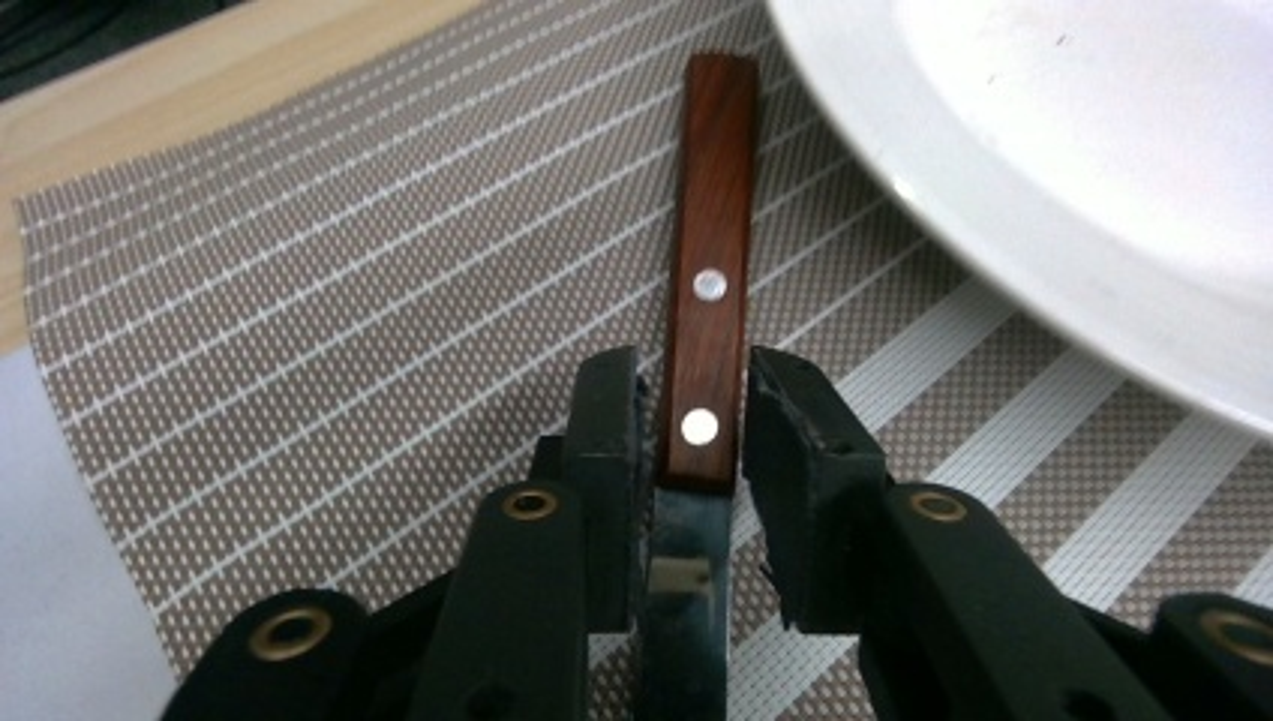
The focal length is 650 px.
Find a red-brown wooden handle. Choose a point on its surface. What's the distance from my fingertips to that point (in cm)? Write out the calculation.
Where the fingertips would meet: at (692, 404), depth ~ 11.4 cm
Red-brown wooden handle: at (722, 76), depth ~ 13.0 cm
Ahead = object depth - fingertip depth = 13.0 - 11.4 = 1.6 cm
Right of the fingertips ~ 0.7 cm
Down from the fingertips ~ -6.4 cm
Total distance = sqrt(ahead**2 + right**2 + down**2) = sqrt(1.6**2 + 0.7**2 + (-6.4)**2) = 6.6 cm
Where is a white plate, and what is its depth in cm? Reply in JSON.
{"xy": [1058, 121], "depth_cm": 14.1}
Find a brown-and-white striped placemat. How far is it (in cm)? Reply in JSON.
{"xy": [334, 286], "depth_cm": 12.7}
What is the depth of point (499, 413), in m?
0.12
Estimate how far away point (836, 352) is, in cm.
12.4
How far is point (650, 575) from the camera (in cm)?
8.8
